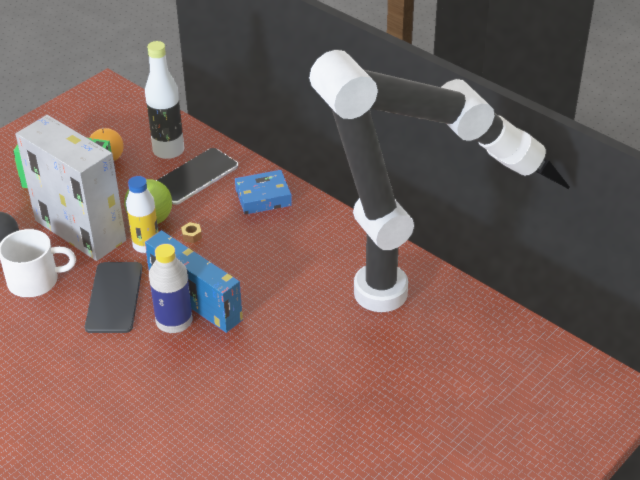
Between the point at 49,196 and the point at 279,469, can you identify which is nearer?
the point at 279,469

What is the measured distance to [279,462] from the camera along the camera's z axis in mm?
1723

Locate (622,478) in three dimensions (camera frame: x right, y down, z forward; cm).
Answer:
(59.7, 47.1, 235.0)

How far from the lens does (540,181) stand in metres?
2.076

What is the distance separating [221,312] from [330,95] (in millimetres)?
445

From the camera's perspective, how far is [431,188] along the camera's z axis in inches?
90.10

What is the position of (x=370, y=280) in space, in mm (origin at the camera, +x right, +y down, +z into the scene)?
(82, 65, 1926)

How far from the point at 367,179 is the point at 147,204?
42.9 centimetres

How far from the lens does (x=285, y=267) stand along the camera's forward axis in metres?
2.022

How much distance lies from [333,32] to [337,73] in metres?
0.654

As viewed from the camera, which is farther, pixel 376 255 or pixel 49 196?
pixel 49 196

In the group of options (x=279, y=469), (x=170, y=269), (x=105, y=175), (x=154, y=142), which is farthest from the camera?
(x=154, y=142)

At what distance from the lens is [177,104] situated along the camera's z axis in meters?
2.181

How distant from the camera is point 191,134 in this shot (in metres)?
2.297

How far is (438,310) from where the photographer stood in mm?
1944

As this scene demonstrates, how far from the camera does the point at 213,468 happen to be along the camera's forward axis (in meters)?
1.716

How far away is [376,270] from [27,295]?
0.581m
